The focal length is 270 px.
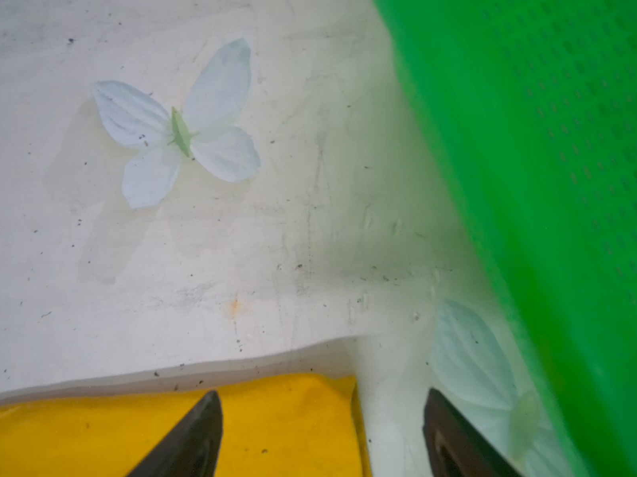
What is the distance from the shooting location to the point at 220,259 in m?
0.156

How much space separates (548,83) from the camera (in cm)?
13.6

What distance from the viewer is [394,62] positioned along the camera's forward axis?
0.507 ft

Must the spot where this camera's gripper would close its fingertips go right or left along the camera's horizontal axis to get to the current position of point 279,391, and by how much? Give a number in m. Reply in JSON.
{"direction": "left", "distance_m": 0.021}

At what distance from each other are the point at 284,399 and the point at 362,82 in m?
0.168

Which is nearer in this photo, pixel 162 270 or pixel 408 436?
pixel 408 436

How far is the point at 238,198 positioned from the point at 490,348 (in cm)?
15.6

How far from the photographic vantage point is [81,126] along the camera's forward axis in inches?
6.92

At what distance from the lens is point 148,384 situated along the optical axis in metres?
0.154

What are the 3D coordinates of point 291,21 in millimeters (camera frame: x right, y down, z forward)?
(-16, -120, 165)

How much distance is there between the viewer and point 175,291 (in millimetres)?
157

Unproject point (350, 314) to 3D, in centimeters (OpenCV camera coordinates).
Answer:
(1.7, 3.9, 14.3)

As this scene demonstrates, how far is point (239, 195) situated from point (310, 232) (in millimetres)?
47

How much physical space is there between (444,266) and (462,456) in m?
0.090

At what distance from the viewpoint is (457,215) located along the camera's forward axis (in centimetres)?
14.2

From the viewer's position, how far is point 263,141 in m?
0.159

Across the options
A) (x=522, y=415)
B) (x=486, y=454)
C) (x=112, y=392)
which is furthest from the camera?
(x=112, y=392)

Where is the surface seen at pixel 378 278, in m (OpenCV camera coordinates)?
(0.033, 0.021, 0.143)

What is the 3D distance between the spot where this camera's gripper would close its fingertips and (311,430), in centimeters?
5.6

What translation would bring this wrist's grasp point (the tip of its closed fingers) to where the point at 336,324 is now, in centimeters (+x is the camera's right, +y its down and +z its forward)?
(0.9, -1.0, 5.2)

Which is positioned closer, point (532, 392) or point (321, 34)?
point (532, 392)

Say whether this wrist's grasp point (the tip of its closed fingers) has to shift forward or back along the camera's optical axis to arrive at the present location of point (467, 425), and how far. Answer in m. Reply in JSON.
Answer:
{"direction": "back", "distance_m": 0.021}

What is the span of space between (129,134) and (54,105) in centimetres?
5.8

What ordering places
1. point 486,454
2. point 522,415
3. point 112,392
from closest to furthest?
1. point 486,454
2. point 522,415
3. point 112,392

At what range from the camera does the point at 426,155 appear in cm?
14.7

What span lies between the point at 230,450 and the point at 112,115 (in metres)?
0.201

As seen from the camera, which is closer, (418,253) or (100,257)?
(418,253)
